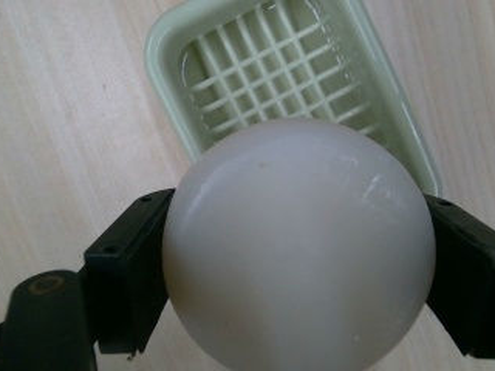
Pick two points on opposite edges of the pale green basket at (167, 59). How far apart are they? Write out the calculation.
Actual size ≈ 10.1 cm
Opposite edges: (145, 59), (405, 99)
Apparent size = √((405 - 145)² + (99 - 59)²) = 263 px
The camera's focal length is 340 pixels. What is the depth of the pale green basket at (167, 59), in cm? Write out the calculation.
Distance = focal length × actual size / apparent size = 340 × 10.1 / 263 = 13.1 cm
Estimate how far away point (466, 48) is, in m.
0.158
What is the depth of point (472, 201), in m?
0.167
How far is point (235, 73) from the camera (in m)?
0.144
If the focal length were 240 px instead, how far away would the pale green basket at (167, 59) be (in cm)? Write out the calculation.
Distance = focal length × actual size / apparent size = 240 × 10.1 / 263 = 9.2 cm
